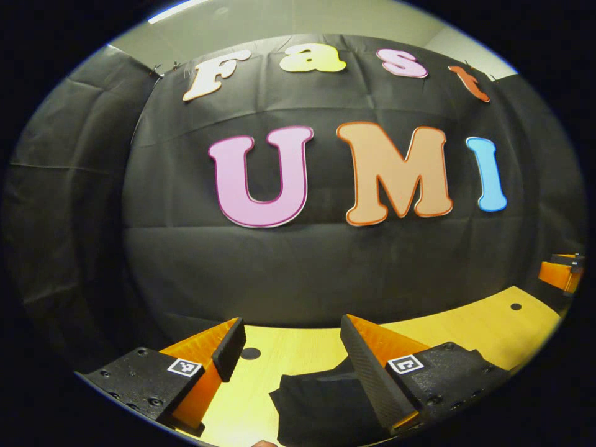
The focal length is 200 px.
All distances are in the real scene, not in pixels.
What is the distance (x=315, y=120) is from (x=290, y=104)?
0.320 feet

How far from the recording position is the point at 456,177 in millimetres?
413

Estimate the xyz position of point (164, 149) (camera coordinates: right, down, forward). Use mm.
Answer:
(-454, -289, 517)

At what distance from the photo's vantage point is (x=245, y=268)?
492 mm

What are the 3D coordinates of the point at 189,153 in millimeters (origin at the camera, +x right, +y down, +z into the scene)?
(-337, -251, 509)

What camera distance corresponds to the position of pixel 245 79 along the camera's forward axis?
47.7 cm

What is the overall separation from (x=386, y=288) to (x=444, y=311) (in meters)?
0.275

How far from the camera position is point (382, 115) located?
431 mm

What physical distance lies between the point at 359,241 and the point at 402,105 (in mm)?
476

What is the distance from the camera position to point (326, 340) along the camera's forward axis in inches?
16.17

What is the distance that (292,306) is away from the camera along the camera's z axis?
48.5cm

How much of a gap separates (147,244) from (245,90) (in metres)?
0.659

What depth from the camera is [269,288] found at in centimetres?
48.9

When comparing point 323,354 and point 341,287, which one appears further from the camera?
point 341,287

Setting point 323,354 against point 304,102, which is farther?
point 304,102

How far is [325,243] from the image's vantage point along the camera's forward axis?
46.7 centimetres

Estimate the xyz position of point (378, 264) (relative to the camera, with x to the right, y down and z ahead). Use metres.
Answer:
(0.202, 0.115, 0.455)

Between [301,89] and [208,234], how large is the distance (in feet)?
1.816

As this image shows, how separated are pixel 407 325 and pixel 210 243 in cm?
62.3

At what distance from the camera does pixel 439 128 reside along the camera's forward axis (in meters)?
0.409

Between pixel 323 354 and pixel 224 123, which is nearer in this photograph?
pixel 323 354
